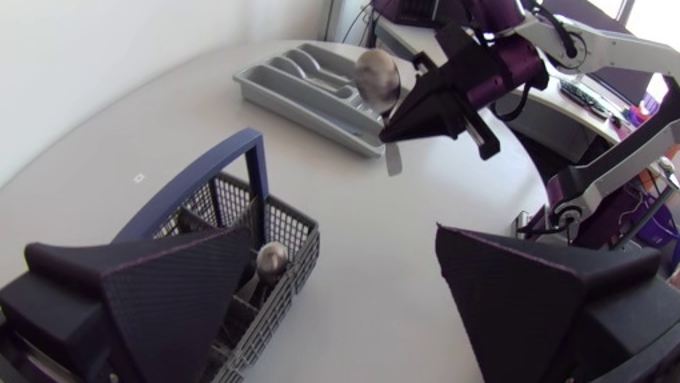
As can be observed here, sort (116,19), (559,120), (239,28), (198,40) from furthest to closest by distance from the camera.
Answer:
1. (559,120)
2. (239,28)
3. (198,40)
4. (116,19)

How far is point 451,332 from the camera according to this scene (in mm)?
363

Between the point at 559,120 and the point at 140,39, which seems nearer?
the point at 140,39

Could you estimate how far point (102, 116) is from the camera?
50.9cm

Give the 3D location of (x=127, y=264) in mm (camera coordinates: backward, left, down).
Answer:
(-46, 40, 15)

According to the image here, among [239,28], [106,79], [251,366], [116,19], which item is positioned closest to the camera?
[251,366]

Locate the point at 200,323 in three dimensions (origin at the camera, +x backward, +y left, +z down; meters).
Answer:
(-0.073, 0.039, 0.038)

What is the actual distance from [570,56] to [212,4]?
856mm

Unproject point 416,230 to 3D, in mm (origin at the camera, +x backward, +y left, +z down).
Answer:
(-474, -122, 64)

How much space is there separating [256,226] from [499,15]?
0.350 metres

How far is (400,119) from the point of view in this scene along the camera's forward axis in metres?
0.309

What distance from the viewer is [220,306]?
0.085 metres

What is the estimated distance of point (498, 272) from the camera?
6.9 cm

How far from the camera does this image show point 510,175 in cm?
61.4

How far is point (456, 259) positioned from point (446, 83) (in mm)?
244

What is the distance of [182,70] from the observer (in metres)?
0.676

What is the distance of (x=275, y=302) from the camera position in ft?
0.864

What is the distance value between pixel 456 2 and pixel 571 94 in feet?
2.526

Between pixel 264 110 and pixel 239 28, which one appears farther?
pixel 239 28

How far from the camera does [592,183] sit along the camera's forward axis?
1.083ft

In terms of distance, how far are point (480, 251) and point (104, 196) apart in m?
0.532

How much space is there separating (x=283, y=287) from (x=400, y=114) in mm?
212
